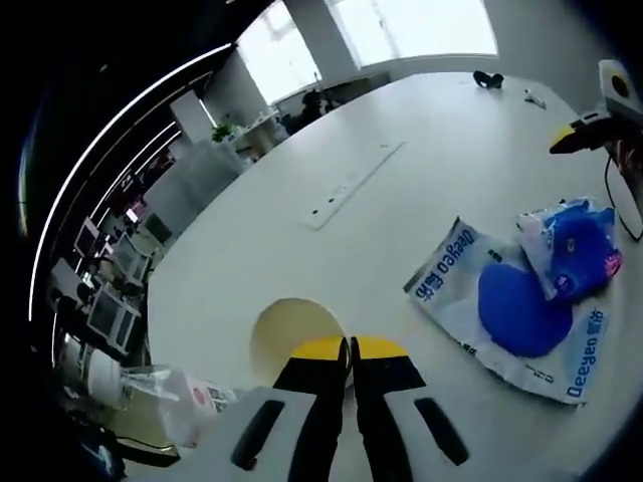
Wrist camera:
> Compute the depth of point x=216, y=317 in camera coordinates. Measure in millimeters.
Roughly 278 mm from the viewpoint.
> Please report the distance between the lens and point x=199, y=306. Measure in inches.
Somewhere near 12.3 in.
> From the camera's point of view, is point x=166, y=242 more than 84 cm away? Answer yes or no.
yes
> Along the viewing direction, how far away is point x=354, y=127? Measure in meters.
0.608 m, roughly.
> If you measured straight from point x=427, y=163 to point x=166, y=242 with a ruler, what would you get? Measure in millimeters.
About 1872 mm, straight-line.
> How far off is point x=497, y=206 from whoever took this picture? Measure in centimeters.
22.0 cm or so.
